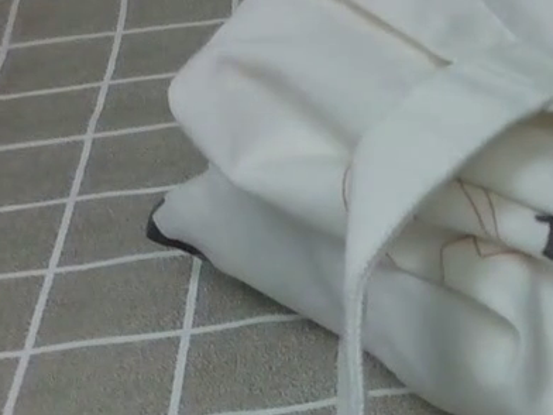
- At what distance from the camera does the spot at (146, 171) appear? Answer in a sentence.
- The depth of the spot at (146, 171) is 46.0 cm.
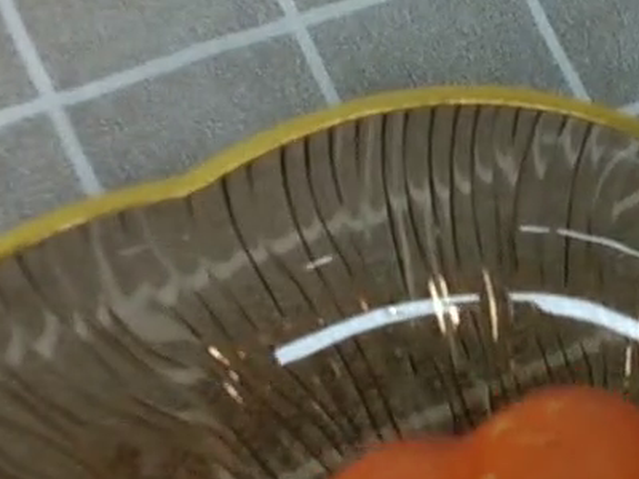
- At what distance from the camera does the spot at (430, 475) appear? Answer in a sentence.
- The depth of the spot at (430, 475) is 14.2 cm.
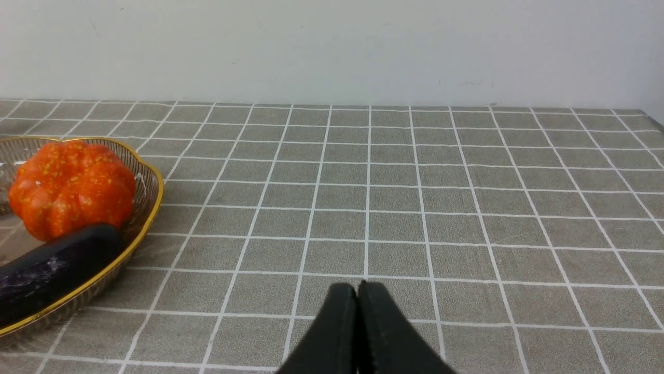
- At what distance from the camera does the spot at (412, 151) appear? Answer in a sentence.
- The depth of the spot at (412, 151) is 50.7 cm.
